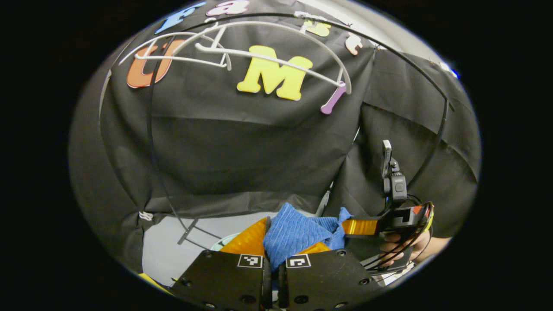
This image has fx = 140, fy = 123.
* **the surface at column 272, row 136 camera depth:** 72.3 centimeters.
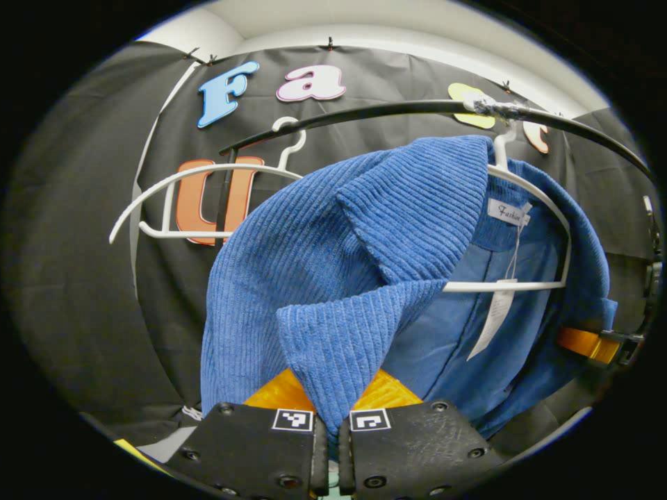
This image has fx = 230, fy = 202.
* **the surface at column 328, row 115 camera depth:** 19.9 centimeters.
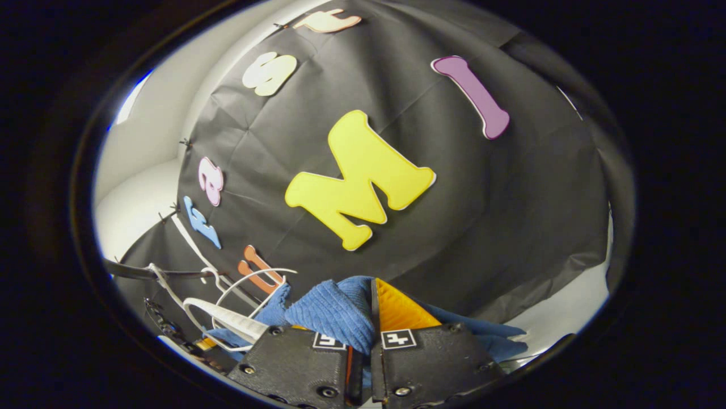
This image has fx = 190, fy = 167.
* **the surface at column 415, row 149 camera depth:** 39.6 centimeters.
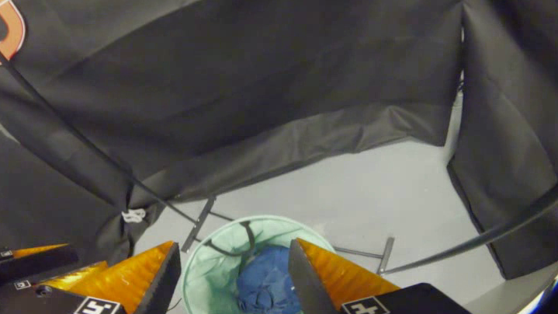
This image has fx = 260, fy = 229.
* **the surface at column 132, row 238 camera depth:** 106.8 centimeters.
